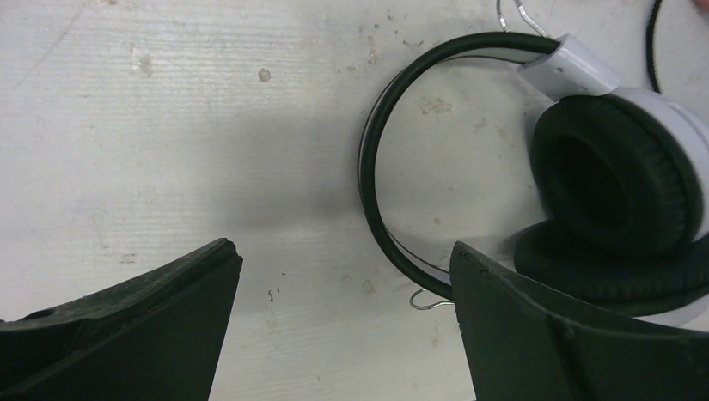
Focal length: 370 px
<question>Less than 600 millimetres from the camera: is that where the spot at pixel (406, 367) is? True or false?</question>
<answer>True.</answer>
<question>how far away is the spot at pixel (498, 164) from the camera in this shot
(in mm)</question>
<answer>The spot at pixel (498, 164) sits about 247 millimetres away.</answer>
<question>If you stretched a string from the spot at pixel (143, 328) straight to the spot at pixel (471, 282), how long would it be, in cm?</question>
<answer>Estimated: 9.2 centimetres.</answer>
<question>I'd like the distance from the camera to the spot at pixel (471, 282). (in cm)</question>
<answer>Close to 11.8 centimetres.</answer>
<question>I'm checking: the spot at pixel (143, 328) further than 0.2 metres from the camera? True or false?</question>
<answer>False.</answer>
